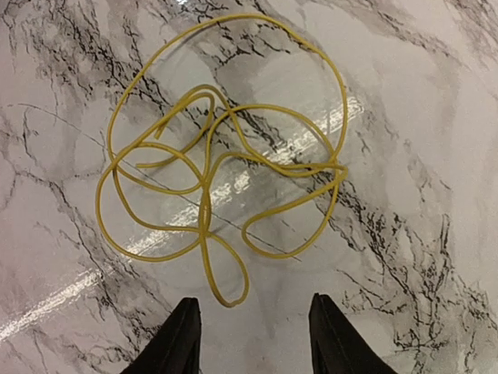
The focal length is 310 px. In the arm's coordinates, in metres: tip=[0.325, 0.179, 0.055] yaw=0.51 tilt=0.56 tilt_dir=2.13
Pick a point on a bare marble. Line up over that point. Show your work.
Bare marble: pixel (431, 255)
Where the gripper would land: (259, 273)
Offset right in the picture ≈ 0.089 m
Offset up in the picture ≈ 0.003 m
Picture right, in the arm's axes = (cos(yaw), sin(yaw)) = (cos(0.51), sin(0.51)) = (0.873, 0.488)
Picture up, in the arm's axes = (-sin(yaw), cos(yaw)) = (-0.488, 0.873)
Move = offset right × picture right + offset up × picture up = 0.089 × (0.873, 0.488) + 0.003 × (-0.488, 0.873) = (0.076, 0.046) m
Goal = tip + move = (0.325, 0.179) + (0.076, 0.046) = (0.401, 0.225) m
Length of the move = √(0.076² + 0.046²) = 0.089 m
Lined up already (within 0.02 m)? 0.089 ≥ 0.02, so no
